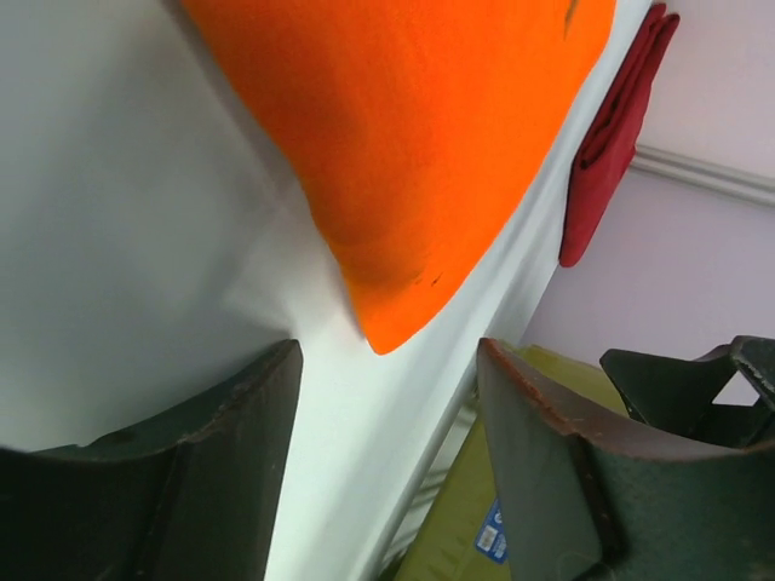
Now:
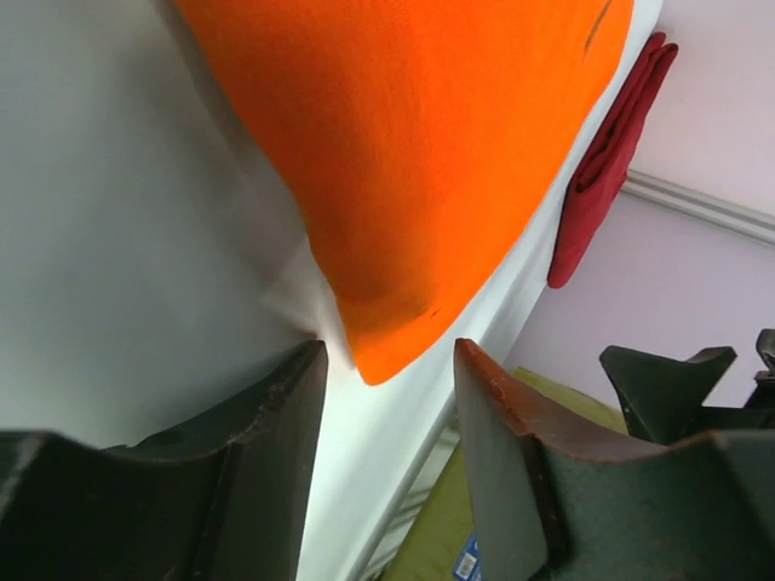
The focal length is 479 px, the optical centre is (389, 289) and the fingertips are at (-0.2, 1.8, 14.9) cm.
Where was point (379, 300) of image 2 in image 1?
[380, 269]
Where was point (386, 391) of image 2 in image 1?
[396, 361]
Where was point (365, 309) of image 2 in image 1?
[367, 277]
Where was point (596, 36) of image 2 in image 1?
[578, 9]
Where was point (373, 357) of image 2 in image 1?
[380, 326]
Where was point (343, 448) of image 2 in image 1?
[357, 419]
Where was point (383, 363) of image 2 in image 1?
[390, 332]
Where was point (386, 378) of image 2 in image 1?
[395, 346]
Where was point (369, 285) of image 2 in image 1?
[369, 253]
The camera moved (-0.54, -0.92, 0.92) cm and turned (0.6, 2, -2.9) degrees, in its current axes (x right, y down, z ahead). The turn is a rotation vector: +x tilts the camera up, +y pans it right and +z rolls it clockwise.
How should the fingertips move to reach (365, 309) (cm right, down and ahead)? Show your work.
In image 1: (367, 277)
Lens distortion: small
With the camera's turn undone = (367, 277) rotated by (-0.6, -2, 2.9) degrees = (351, 280)
Disparity in y = 280 − 309 = -29 px
Pixels from centre = 280 − 289 = -9 px
Depth = (focal length × move down − pixels from centre × move ahead) ÷ disparity = (479 × (-0.92) − (-9) × 0.92) ÷ (-29) = (-440.68 − (-8.28)) ÷ (-29) = -432.4 ÷ (-29) = 14.9 cm
Right of the camera = (x − centre x) × depth ÷ focal length = (365 − 389) × 14.9 ÷ 479 = -0.7 cm
Down from the camera = (y − centre y) × depth ÷ focal length = (309 − 289) × 14.9 ÷ 479 = 0.6 cm
Offset = (right, down, depth) − fingertips = (-0.7, 0.6, 14.9) − (-0.2, 1.8, 14.9) = (-0.5, -1.2, 0.0) cm
Between the fingers? maybe
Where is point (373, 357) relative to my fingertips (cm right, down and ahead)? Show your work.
In image 1: (380, 326)
Lens distortion: small
With the camera's turn undone = (380, 326) rotated by (-0.6, -2, 2.9) degrees = (361, 330)
Disparity in y = 330 − 357 = -27 px
Pixels from centre = 330 − 289 = 41 px
Depth = (focal length × move down − pixels from centre × move ahead) ÷ disparity = (479 × (-0.92) − 41 × 0.92) ÷ (-27) = (-440.68 − 37.72) ÷ (-27) = -478.4 ÷ (-27) = 17.7 cm
Right of the camera = (x − centre x) × depth ÷ focal length = (373 − 389) × 17.7 ÷ 479 = -0.6 cm
Down from the camera = (y − centre y) × depth ÷ focal length = (357 − 289) × 17.7 ÷ 479 = 2.5 cm
Offset = (right, down, depth) − fingertips = (-0.6, 2.5, 17.7) − (-0.2, 1.8, 14.9) = (-0.4, 0.7, 2.8) cm
Between the fingers? no
